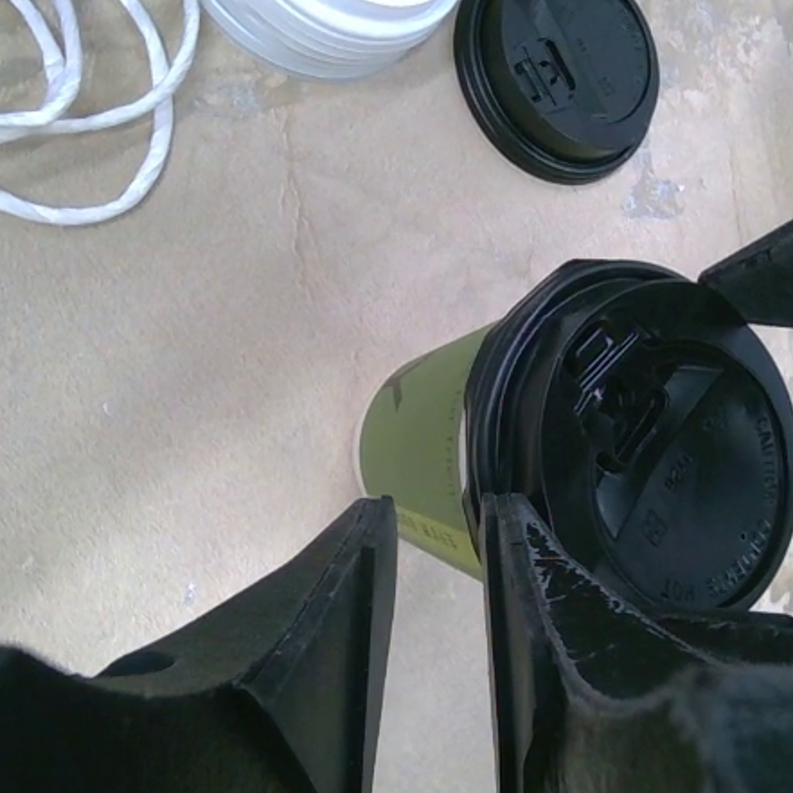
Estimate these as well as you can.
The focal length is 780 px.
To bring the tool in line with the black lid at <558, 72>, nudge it right.
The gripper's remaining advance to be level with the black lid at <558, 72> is 20.1 cm.
